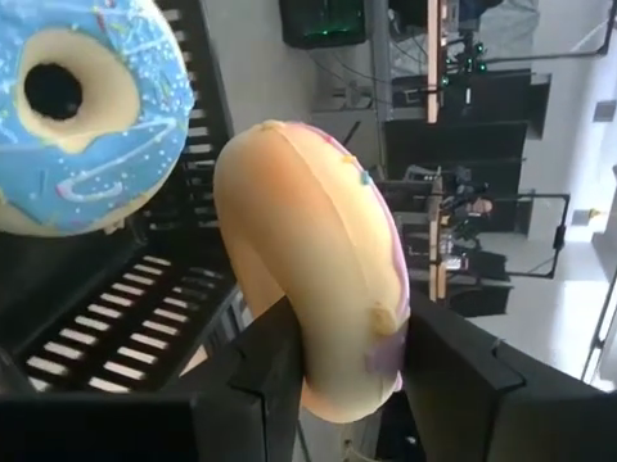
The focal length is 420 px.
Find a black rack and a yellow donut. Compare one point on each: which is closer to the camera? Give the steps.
Black rack: at (85, 312), depth ~ 15.6 cm
Yellow donut: at (307, 229), depth ~ 8.4 cm
Comparison: 8.4 < 15.6
Closer: yellow donut
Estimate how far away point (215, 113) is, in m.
0.16
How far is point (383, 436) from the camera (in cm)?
446.8
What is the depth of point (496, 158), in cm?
331.9
